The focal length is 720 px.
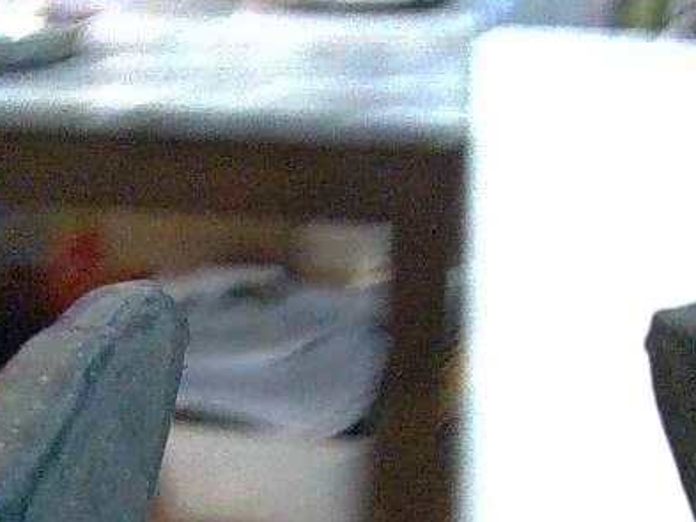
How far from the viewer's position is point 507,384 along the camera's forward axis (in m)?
0.21

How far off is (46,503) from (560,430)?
15.8 centimetres

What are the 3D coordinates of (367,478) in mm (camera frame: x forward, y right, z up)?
(955, 26, -293)

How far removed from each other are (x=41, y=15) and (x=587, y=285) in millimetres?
591

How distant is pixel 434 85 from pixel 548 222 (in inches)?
9.76

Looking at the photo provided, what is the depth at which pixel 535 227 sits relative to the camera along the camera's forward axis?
31.5 centimetres

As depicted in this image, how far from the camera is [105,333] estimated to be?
79 mm

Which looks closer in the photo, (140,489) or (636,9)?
(140,489)

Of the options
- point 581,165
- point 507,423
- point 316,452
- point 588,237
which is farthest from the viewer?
point 316,452

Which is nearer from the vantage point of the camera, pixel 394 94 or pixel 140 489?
pixel 140 489

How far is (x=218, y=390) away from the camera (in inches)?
37.03

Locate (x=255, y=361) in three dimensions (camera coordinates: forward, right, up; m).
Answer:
(0.973, -0.125, -0.137)

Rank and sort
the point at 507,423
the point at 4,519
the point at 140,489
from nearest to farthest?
the point at 4,519, the point at 140,489, the point at 507,423

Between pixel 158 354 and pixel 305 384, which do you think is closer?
pixel 158 354

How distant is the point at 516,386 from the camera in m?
0.21

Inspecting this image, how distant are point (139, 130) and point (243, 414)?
0.50 m

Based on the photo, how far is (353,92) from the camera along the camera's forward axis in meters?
0.52

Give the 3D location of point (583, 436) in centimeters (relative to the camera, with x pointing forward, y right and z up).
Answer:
(19.0, 6.4, -4.7)

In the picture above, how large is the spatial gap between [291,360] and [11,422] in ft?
3.06

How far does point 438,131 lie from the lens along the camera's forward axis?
0.47 metres

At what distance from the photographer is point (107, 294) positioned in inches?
3.57

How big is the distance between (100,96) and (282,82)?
131mm

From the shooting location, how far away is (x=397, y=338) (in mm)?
592
